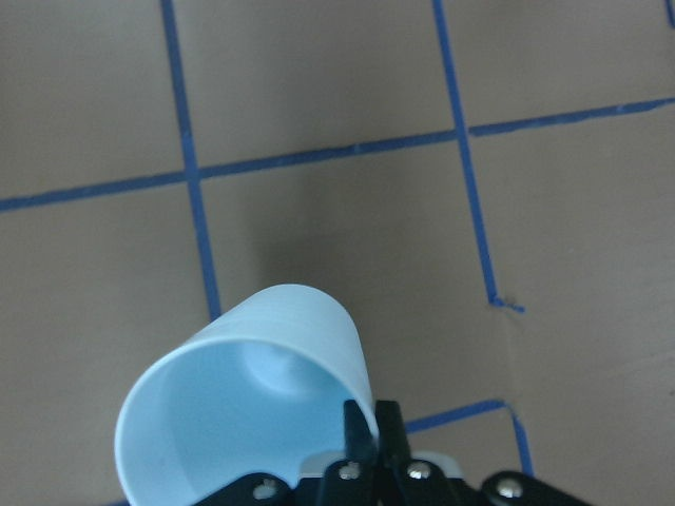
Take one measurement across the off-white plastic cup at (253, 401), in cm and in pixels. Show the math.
Actual size ≈ 9.2 cm
Edge pixels: (121, 481), (358, 340)
Size in pixels = sqrt((358 - 121)^2 + (481 - 340)^2) = 276 px
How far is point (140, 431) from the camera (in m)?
0.162
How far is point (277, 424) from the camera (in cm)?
20.8
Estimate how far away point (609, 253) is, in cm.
46.2
